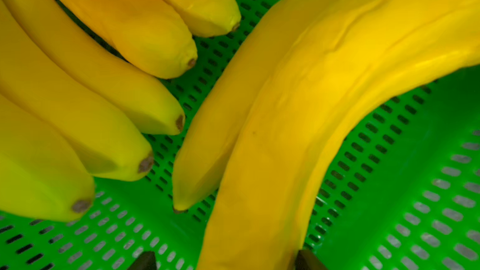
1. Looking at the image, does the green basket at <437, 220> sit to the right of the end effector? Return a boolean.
true
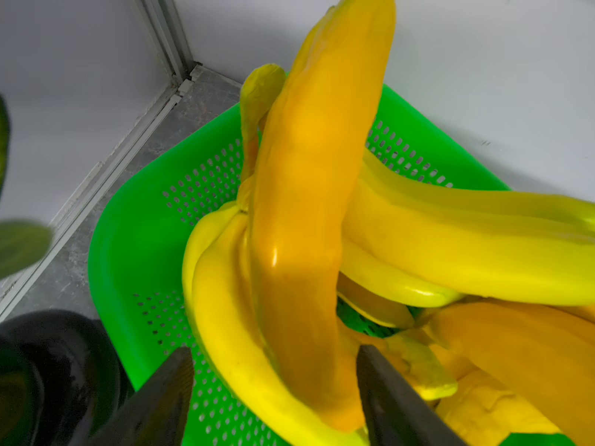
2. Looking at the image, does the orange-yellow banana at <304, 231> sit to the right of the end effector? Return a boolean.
true
